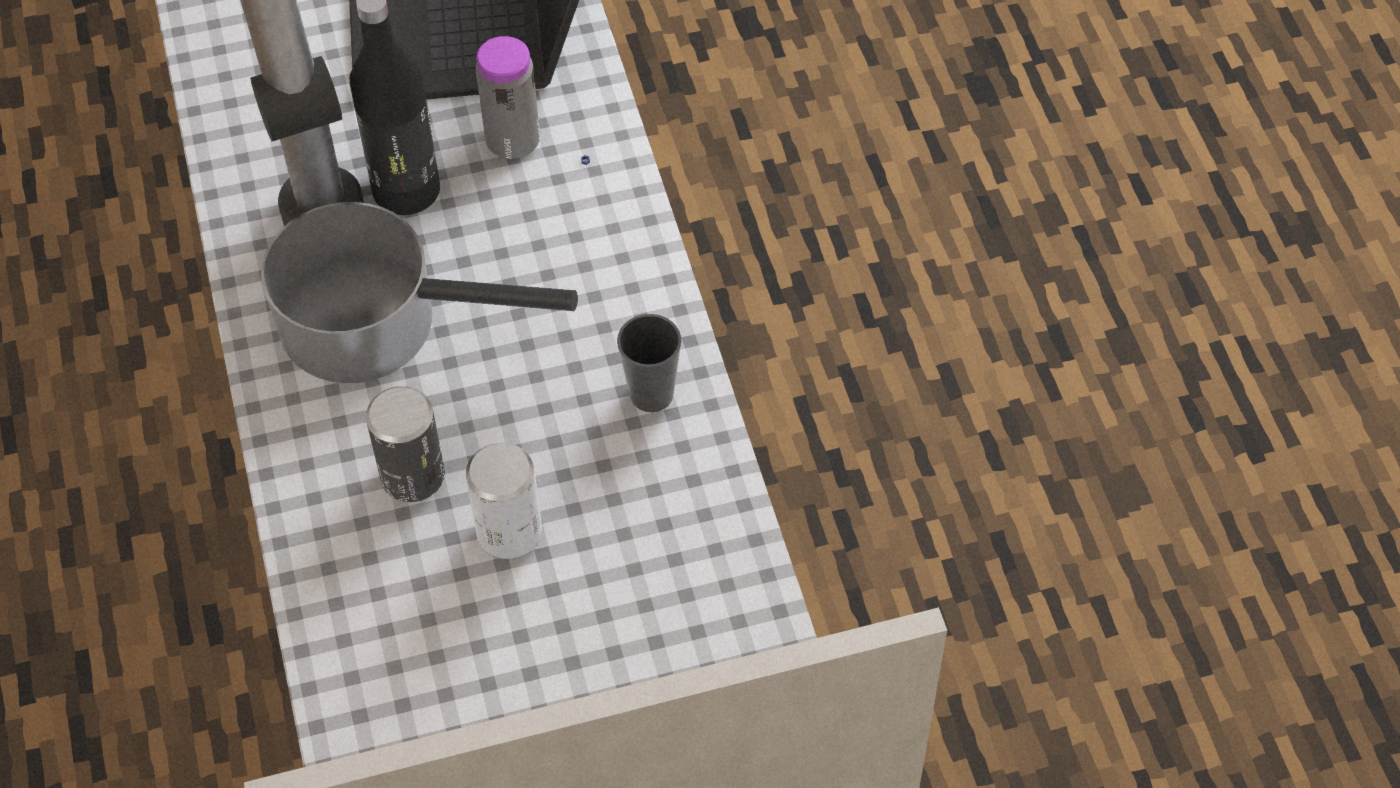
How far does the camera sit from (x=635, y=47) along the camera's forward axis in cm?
357.1

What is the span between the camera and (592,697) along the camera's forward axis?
1682 millimetres

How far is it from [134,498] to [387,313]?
846 millimetres

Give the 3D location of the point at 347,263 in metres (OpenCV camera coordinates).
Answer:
(-0.384, -0.142, 2.481)

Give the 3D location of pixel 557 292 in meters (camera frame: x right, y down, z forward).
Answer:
(-0.144, -0.103, 2.311)

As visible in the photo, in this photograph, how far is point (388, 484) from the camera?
229.8cm

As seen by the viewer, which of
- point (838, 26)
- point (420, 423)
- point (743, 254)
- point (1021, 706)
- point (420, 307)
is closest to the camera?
point (420, 423)

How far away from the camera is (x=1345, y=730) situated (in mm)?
2923

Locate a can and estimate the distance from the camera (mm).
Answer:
(405, 443), 2222 mm

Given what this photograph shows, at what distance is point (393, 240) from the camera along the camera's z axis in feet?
8.012

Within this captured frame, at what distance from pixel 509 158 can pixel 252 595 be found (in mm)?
818

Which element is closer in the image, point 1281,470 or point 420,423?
point 420,423

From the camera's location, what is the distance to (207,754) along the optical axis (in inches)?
114.88

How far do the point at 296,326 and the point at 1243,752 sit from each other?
1354 mm

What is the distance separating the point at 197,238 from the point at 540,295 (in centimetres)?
121.5

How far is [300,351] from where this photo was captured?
2373 mm

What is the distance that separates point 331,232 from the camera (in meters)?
2.443

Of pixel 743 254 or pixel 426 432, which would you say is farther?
pixel 743 254

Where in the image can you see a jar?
[507, 97]
